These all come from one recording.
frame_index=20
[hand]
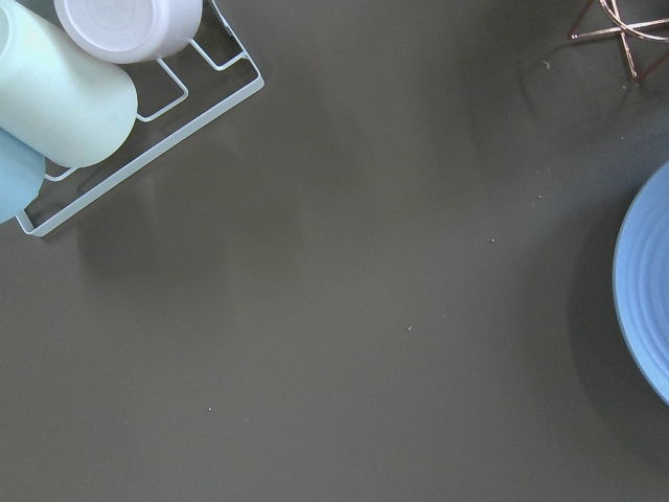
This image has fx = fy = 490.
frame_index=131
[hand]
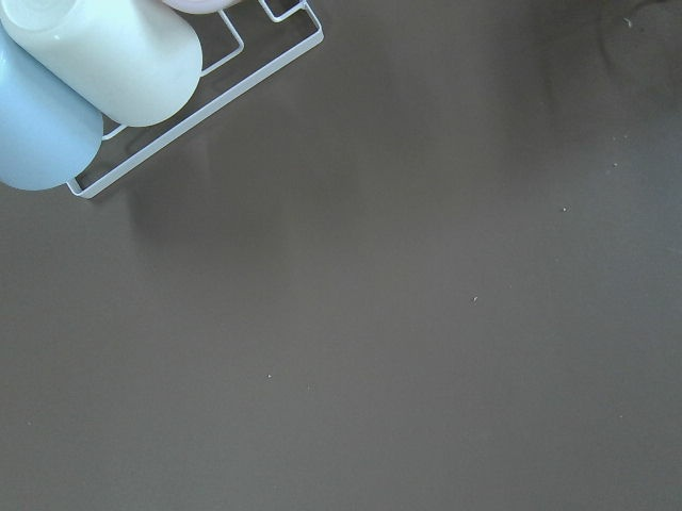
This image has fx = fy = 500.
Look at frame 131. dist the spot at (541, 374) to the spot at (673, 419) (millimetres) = 95
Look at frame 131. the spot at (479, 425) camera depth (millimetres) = 357
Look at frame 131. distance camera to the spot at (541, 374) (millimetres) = 355
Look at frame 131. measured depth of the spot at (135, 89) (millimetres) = 270
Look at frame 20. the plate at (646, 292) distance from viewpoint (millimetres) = 342
